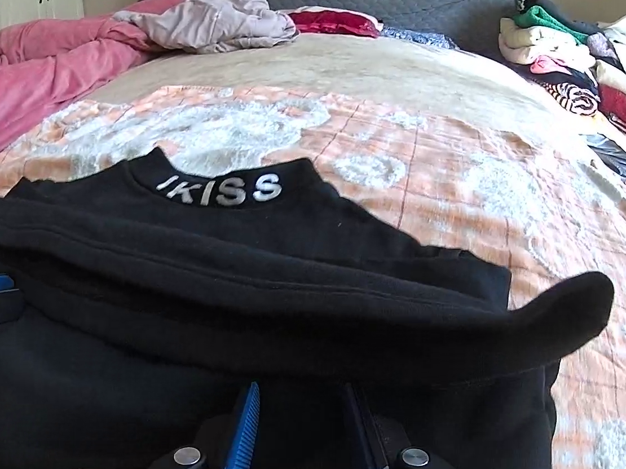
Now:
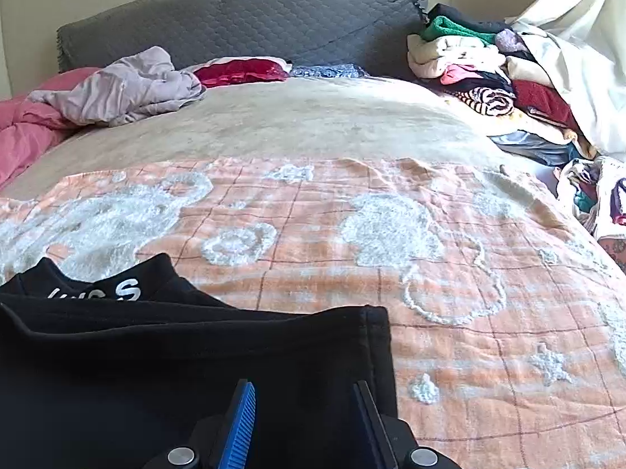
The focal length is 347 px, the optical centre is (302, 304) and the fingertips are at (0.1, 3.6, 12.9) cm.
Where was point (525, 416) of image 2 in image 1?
[619, 374]
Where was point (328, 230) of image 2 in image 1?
[454, 176]
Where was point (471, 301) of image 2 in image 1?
[578, 266]
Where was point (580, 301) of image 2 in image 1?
out of view
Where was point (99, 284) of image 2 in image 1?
[231, 175]
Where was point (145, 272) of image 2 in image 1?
[287, 171]
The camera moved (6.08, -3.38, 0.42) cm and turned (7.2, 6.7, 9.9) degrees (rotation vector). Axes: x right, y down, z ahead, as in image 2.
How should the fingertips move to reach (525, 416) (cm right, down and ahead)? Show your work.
In image 1: (619, 374)
Lens distortion: too large to triangulate
Estimated depth: about 15.8 cm
Right of the camera: about 12.5 cm
Down from the camera: about 6.3 cm
Offset = (right, down, depth) - fingertips = (12.5, 6.3, 15.8) - (0.1, 3.6, 12.9) = (12.4, 2.7, 2.9) cm
If I closed now, would that point be between the fingertips? no
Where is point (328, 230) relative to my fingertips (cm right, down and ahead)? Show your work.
In image 1: (454, 176)
Lens distortion: too large to triangulate
Estimated depth: about 29.9 cm
Right of the camera = (x - centre x) * depth / focal length = (328 - 302) * 29.9 / 347 = 2.2 cm
Down from the camera = (y - centre y) * depth / focal length = (230 - 304) * 29.9 / 347 = -6.4 cm
Offset = (right, down, depth) - fingertips = (2.2, -6.4, 29.9) - (0.1, 3.6, 12.9) = (2.1, -10.0, 17.0) cm
If I closed now, would that point be between the fingertips? no
